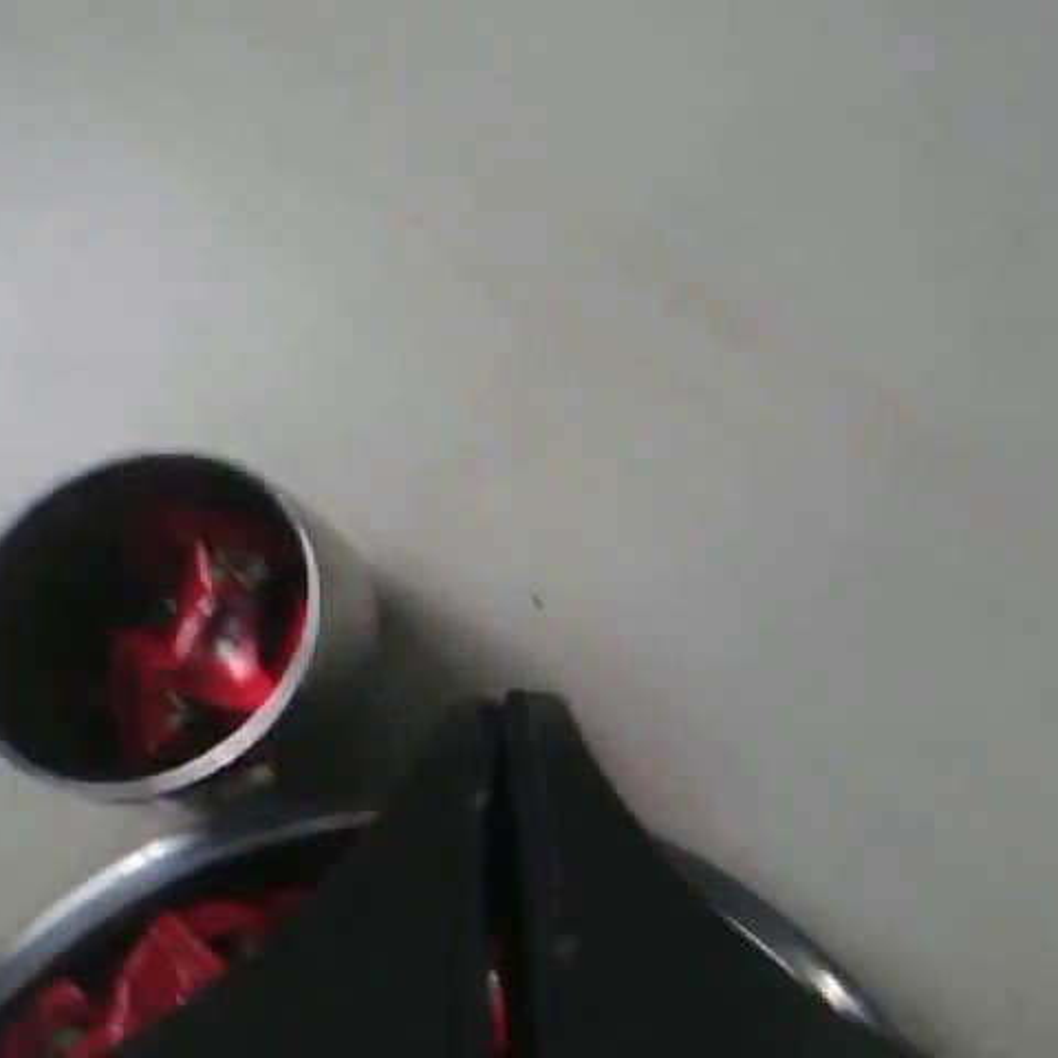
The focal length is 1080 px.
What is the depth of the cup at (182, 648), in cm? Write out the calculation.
Real span ≈ 6.4 cm
Edge pixels: (156, 801), (215, 460)
Span in pixels = √((215 − 156)² + (801 − 460)²) = 346 px
Distance from the camera = focal length × real span ÷ span in pixels = 1080 × 6.4 ÷ 346 = 20.0 cm
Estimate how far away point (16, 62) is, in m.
0.331
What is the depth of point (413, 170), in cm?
31.2
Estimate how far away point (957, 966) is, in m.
0.244
